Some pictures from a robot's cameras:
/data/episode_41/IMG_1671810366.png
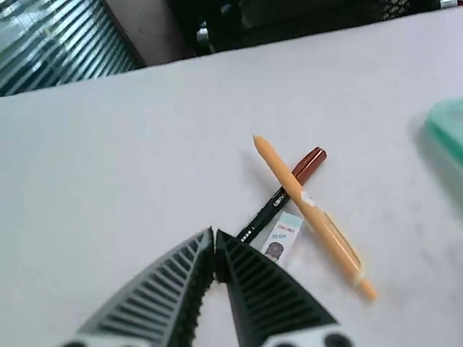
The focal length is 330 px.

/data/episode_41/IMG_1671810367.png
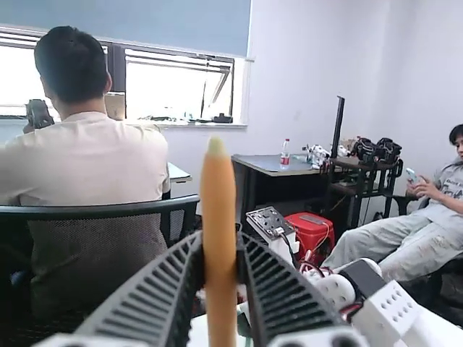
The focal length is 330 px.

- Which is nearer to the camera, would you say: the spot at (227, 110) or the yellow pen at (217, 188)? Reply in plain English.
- That would be the yellow pen at (217, 188).
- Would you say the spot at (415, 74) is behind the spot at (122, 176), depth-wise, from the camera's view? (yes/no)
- Yes.
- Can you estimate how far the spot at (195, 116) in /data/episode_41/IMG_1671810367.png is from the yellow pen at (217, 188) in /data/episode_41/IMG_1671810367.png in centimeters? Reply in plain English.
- Straight line: 271.6 cm.
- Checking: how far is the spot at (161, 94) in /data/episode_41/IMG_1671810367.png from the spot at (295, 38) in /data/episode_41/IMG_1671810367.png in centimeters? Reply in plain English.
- My estimate is 132.5 cm.
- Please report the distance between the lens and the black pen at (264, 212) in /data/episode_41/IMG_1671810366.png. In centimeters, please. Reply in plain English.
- Roughly 20.0 cm.
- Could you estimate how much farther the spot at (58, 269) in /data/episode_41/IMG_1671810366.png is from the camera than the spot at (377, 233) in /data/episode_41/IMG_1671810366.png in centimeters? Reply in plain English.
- The spot at (58, 269) in /data/episode_41/IMG_1671810366.png is 3.0 cm farther back.
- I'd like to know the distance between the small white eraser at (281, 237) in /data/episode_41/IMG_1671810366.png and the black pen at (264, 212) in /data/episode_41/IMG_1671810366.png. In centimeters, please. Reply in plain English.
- Estimated: 2.0 cm.
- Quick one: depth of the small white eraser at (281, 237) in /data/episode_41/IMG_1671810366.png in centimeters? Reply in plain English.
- About 18.5 cm.
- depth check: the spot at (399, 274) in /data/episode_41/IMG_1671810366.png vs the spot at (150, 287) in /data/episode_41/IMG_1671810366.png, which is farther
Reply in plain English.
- The spot at (399, 274) in /data/episode_41/IMG_1671810366.png lies farther out.
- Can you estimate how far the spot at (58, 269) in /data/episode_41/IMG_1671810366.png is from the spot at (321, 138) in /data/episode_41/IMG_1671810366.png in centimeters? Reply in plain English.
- Roughly 20.2 cm.
